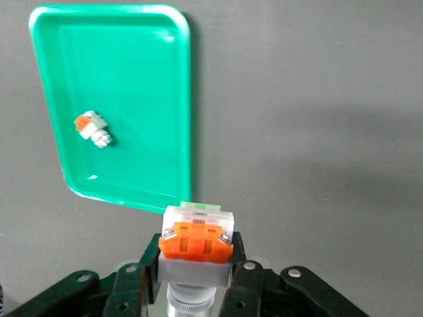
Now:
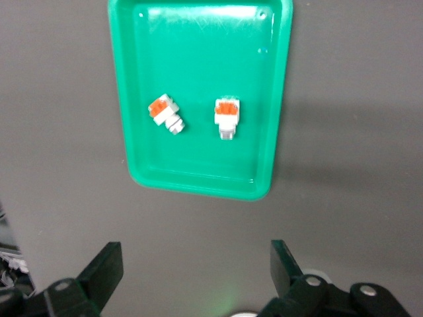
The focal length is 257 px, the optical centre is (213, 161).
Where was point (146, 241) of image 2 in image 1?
[92, 250]
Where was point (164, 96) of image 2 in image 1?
[89, 112]
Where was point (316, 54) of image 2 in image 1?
[224, 75]
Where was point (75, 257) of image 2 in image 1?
[32, 262]
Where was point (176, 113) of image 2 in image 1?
[102, 128]
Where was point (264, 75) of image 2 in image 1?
[178, 94]
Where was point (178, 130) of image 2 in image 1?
[103, 144]
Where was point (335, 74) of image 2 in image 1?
[243, 95]
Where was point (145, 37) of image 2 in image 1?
[72, 56]
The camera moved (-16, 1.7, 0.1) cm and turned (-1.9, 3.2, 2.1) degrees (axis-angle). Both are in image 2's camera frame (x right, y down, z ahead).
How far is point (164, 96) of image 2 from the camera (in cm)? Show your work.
Match in image 1: (89, 112)
Lens distortion: small
Without the rotation = (89, 112) rotated by (1.9, -3.2, -2.1) degrees = (68, 107)
Parallax in x = 68 - 164 = -96 px
Pixels from centre = 68 - 213 = -145 px
Depth = (focal length * move right - pixels from centre * move ahead) / parallax = (257 * (-16) - (-145) * 0.1) / (-96) = (-4112 - (-14.5)) / (-96) = -4097.5 / (-96) = 42.7 cm
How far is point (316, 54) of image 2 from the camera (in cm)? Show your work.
Match in image 1: (224, 75)
Lens distortion: small
Without the rotation = (224, 75) rotated by (1.9, -3.2, -2.1) degrees = (206, 65)
Parallax in x = 206 - 316 = -110 px
Pixels from centre = 206 - 213 = -7 px
Depth = (focal length * move right - pixels from centre * move ahead) / parallax = (257 * (-16) - (-7) * 0.1) / (-110) = (-4112 - (-0.7)) / (-110) = -4111.3 / (-110) = 37.4 cm
